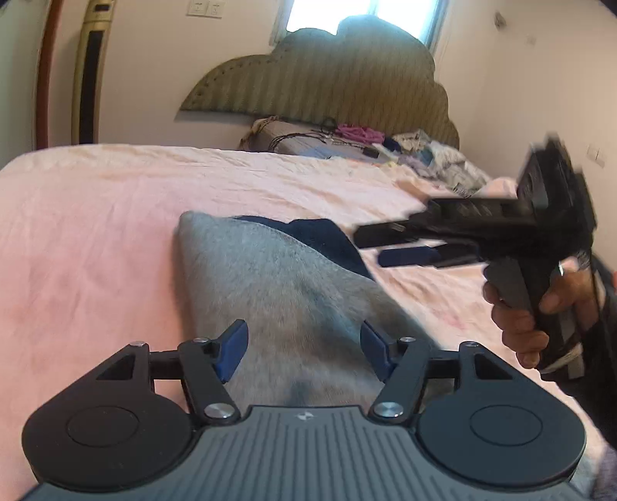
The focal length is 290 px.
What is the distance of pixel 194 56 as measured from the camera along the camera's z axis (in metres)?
1.039

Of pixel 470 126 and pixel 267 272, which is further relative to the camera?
pixel 470 126

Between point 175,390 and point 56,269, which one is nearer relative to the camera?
point 175,390

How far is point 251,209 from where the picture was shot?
430 millimetres

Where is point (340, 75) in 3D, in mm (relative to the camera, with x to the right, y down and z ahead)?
(201, -989, 1351)

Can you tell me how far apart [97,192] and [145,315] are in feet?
0.890

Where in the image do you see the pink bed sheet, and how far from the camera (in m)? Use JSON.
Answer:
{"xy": [96, 231], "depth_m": 0.286}

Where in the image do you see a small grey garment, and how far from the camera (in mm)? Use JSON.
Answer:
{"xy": [277, 278], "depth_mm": 241}

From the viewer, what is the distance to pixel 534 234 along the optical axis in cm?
13.3

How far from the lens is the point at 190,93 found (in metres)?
1.131

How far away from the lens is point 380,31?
125.5 centimetres

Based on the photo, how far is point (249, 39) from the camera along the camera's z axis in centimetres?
109.6

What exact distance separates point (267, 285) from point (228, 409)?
17.1 centimetres

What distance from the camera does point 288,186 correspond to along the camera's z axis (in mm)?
546

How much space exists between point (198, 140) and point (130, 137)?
35.7 cm

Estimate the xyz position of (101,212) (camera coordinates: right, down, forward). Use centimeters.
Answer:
(-27.5, -6.0, 32.0)

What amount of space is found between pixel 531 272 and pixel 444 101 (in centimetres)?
213.4

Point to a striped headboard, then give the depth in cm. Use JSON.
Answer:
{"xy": [328, 85], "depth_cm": 136.9}

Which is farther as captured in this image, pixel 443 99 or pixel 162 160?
pixel 443 99

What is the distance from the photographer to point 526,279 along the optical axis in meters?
0.164
